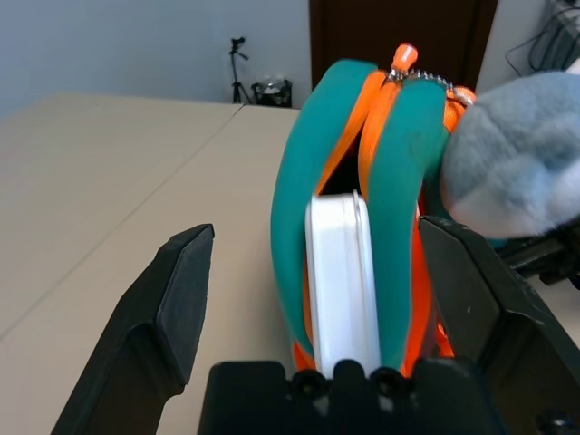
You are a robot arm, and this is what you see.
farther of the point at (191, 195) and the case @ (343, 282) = point at (191, 195)
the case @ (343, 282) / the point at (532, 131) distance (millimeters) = 89
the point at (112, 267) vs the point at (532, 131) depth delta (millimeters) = 300
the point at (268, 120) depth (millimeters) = 736
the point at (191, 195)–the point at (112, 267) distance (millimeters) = 155
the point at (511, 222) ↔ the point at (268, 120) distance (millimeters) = 646
